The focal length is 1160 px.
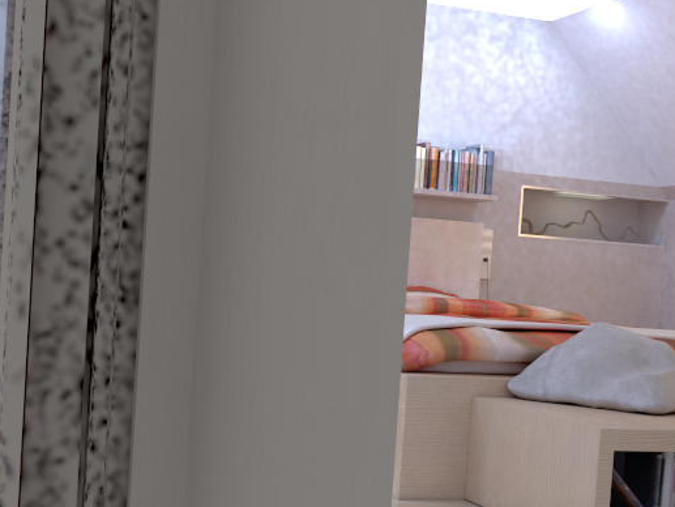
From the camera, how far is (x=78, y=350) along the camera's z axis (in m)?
1.04

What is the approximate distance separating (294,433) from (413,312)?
15.2 feet

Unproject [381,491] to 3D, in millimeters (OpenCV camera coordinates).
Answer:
(26, 138, 665)

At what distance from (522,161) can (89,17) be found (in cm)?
601

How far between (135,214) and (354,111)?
40 cm

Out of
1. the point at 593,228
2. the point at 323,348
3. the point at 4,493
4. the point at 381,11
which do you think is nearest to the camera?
the point at 381,11

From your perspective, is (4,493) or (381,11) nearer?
(381,11)

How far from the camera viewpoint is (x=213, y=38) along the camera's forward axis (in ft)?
3.49

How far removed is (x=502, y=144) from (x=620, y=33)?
34.8 inches

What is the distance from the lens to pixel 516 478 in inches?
123

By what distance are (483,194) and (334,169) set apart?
5.90 metres

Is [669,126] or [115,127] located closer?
[115,127]

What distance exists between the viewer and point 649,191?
23.7 ft

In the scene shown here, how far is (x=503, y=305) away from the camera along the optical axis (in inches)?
222

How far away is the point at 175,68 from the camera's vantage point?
1051mm

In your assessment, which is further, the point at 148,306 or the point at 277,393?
the point at 148,306

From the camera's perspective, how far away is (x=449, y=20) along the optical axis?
673cm

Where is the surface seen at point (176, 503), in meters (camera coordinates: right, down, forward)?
(-0.15, 0.23, 1.05)

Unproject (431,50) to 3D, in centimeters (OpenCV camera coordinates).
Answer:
(53, -115, 669)

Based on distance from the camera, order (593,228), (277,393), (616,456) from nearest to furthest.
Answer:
(277,393)
(616,456)
(593,228)

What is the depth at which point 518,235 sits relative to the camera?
6898 mm

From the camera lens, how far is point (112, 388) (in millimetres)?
1060

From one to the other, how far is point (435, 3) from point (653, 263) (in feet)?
6.88
